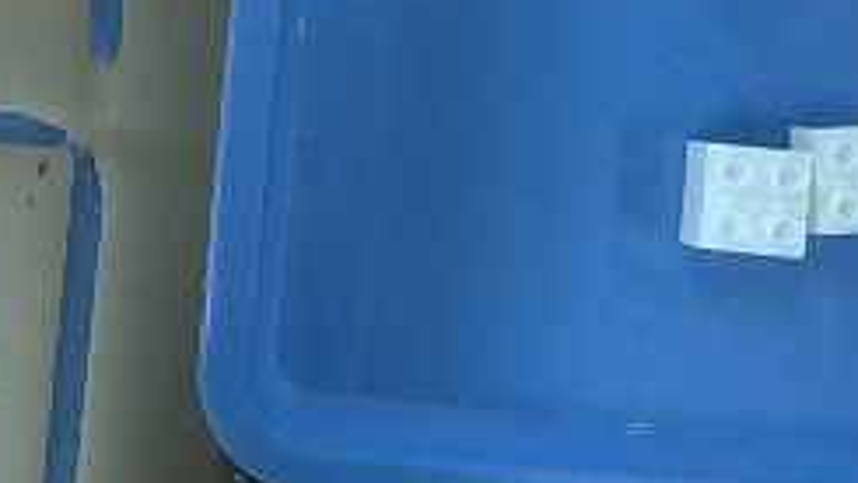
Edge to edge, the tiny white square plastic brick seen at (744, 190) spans 3.6 cm.
